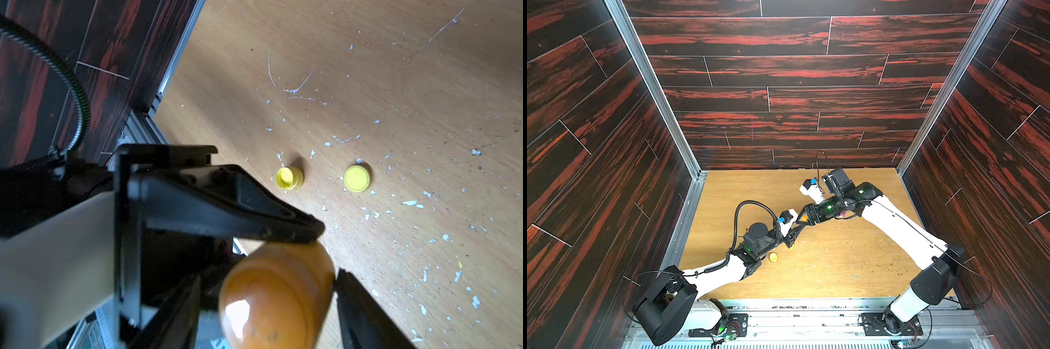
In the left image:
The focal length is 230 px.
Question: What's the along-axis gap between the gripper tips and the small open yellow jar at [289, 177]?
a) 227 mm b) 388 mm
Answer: a) 227 mm

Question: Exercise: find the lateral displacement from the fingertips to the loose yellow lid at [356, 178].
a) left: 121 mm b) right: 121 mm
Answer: b) right: 121 mm

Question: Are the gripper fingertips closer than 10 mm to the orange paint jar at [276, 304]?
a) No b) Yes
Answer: a) No

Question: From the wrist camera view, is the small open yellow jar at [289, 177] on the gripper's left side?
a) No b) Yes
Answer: a) No

